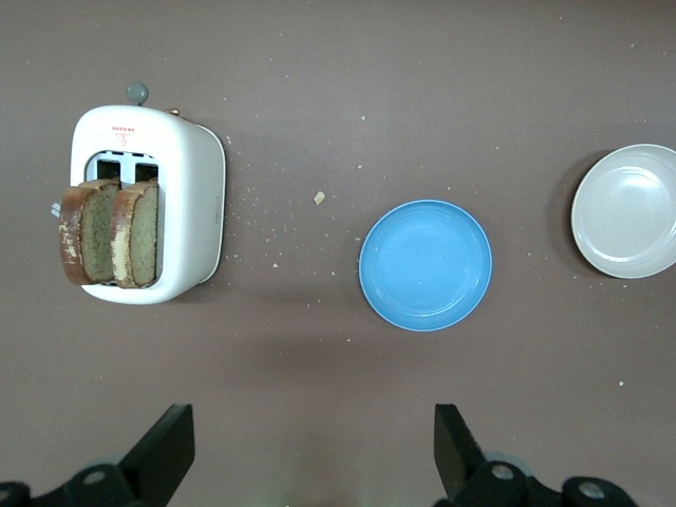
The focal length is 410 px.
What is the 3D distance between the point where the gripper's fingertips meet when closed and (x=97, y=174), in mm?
409

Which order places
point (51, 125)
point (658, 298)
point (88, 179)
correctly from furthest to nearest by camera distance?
point (658, 298), point (51, 125), point (88, 179)

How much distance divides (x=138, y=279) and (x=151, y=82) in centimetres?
32.3

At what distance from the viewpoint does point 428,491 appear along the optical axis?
0.695 m

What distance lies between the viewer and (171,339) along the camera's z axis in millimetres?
641

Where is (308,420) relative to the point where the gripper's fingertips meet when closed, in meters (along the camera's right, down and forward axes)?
(-0.042, 0.204, 0.504)

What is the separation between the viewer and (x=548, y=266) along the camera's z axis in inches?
24.98

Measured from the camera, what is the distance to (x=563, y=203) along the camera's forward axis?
2.031 feet

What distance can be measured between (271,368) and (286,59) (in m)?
0.464

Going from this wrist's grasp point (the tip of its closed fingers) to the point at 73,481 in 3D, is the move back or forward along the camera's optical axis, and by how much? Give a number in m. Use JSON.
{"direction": "back", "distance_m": 0.060}

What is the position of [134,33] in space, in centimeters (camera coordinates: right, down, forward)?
(-29.0, -31.6, 56.9)

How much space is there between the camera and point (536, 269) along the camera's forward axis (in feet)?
2.084

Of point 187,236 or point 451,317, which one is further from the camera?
point 451,317

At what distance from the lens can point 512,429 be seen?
67.9cm

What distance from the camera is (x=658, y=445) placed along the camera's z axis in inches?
27.11

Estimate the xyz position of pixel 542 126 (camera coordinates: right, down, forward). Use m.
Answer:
(0.297, -0.195, 0.600)

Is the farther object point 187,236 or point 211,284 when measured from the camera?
point 211,284

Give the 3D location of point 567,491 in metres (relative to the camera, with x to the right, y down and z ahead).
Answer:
(0.054, 0.056, 0.097)

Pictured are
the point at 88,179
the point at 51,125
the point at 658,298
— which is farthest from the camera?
the point at 658,298

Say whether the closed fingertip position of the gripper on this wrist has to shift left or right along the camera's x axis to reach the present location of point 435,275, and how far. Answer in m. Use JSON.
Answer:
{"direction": "right", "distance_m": 0.155}

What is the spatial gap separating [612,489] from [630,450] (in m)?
0.781

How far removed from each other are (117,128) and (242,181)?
197 mm

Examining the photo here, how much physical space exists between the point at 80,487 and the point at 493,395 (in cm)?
67.1

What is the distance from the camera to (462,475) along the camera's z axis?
0.115 meters

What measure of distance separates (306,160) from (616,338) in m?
0.568

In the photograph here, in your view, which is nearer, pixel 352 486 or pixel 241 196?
pixel 241 196

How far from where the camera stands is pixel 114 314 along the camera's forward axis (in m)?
0.632
